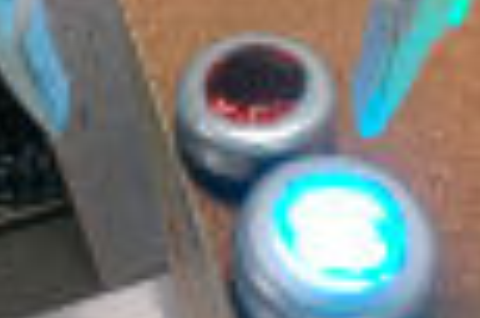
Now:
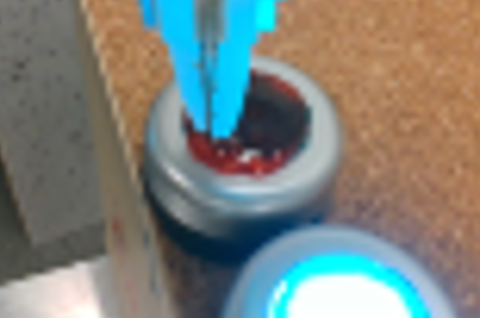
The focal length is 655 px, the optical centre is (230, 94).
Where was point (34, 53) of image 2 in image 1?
[97, 99]
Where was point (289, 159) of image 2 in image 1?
[290, 108]
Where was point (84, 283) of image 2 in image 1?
[148, 300]
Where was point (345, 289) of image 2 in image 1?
[332, 196]
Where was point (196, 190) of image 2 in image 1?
[215, 137]
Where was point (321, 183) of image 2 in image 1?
[319, 128]
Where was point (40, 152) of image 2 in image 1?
[108, 195]
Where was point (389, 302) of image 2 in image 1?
[368, 203]
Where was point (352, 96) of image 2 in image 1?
[355, 72]
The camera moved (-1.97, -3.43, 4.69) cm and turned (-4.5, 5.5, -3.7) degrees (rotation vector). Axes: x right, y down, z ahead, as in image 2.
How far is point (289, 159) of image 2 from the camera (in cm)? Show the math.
Match in image 1: (290, 108)
Lens distortion: small
With the camera's turn undone = (290, 108) rotated by (4.5, -5.5, 3.7) degrees = (228, 58)
Parallax in y = 58 - 159 = -101 px
Pixels from centre = 58 - 94 = -36 px
Depth = (focal length * move down - pixels from centre * move ahead) / parallax = (655 * (-3.43) - (-36) * 4.69) / (-101) = (-2246.65 - (-168.84)) / (-101) = -2077.81 / (-101) = 20.6 cm
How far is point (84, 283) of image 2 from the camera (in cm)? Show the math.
Match in image 1: (148, 300)
Lens distortion: small
With the camera's turn undone = (148, 300) rotated by (4.5, -5.5, 3.7) degrees = (74, 240)
Parallax in y = 240 - 283 = -43 px
Pixels from centre = 240 - 94 = 146 px
Depth = (focal length * move down - pixels from centre * move ahead) / parallax = (655 * (-3.43) - 146 * 4.69) / (-43) = (-2246.65 - 684.74) / (-43) = -2931.39 / (-43) = 68.2 cm
